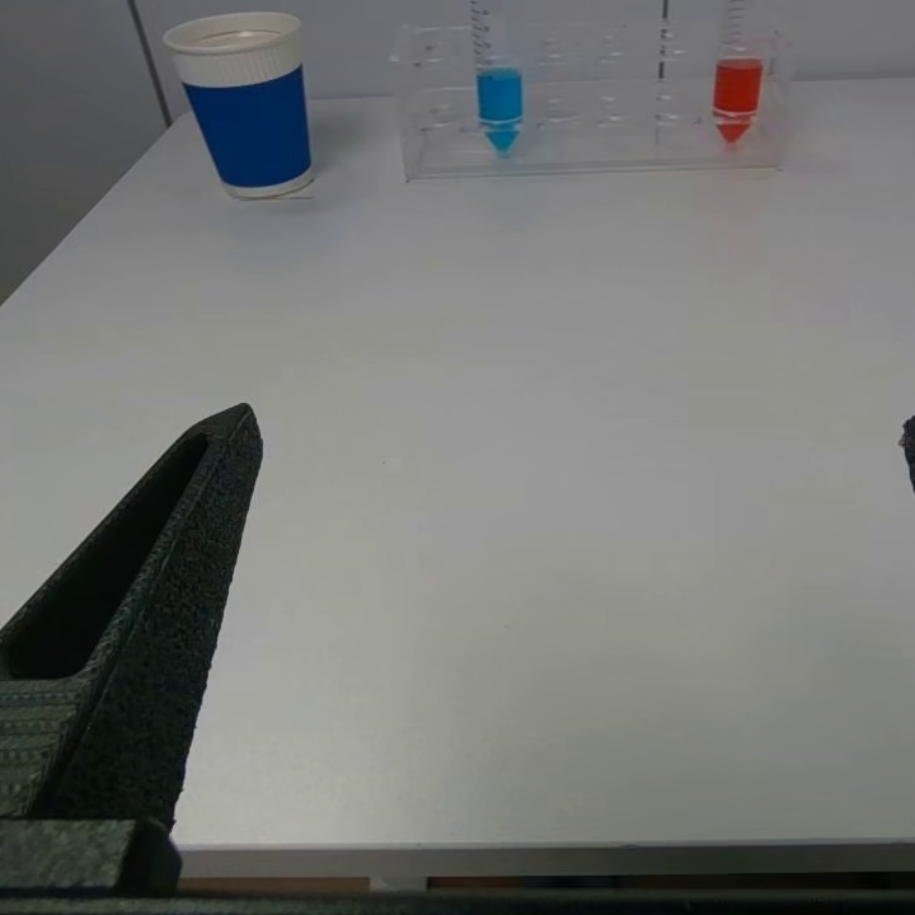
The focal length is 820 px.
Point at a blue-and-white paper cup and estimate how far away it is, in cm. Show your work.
Position in the image: (234, 48)
Opposite edges: (193, 110), (304, 100)
Span in the image = √((304 - 193)² + (110 - 100)²) = 111 px
Real span ≈ 6.6 cm
Distance from the camera = focal length · real span / span in the image = 820 · 6.6 / 111 = 48.8 cm
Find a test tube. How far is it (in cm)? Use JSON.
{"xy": [736, 99], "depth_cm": 51.5}
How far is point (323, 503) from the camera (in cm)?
30.9
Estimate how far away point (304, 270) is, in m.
0.45
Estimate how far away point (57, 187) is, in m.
0.76
